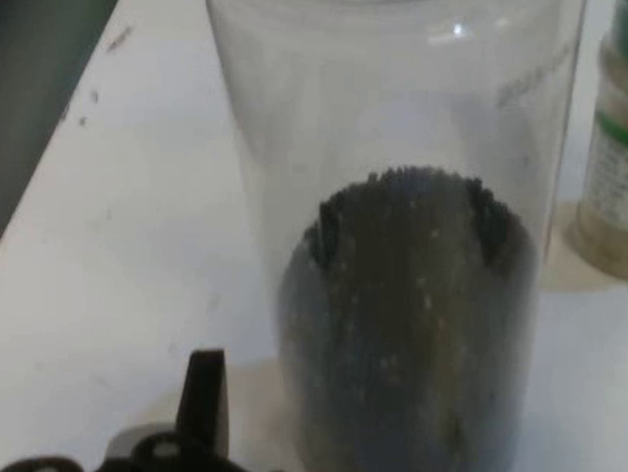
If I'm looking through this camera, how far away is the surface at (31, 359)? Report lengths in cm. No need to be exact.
31 cm
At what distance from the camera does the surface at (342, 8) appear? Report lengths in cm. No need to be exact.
14 cm
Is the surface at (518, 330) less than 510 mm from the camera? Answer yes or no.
yes
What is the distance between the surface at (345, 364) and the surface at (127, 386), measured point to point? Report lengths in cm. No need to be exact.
11 cm
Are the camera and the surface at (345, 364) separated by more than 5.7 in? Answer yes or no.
yes
